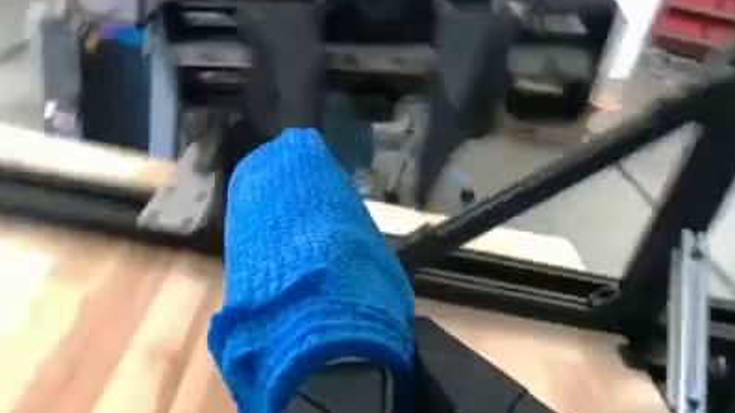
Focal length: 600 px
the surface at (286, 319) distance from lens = 3.7 inches
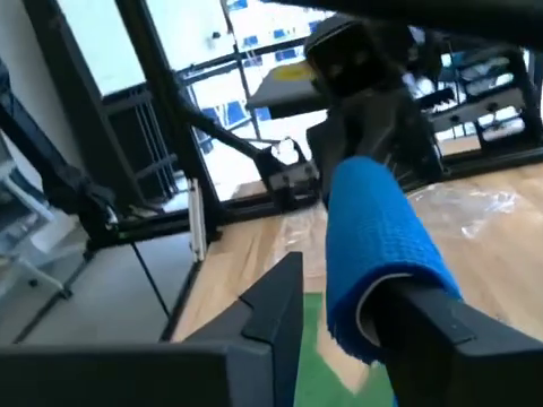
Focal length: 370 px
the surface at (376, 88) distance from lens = 8.6 inches
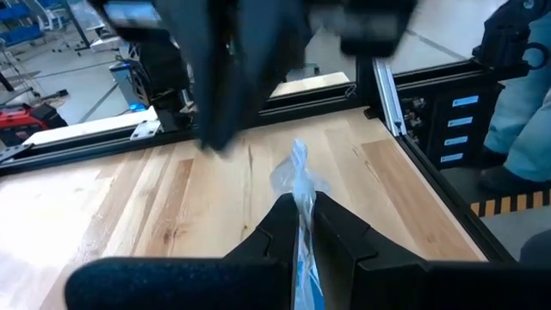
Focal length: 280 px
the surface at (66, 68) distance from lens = 158.2 inches
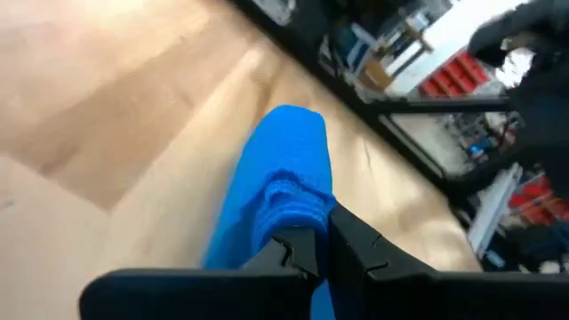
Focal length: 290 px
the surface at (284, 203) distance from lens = 3.4 inches
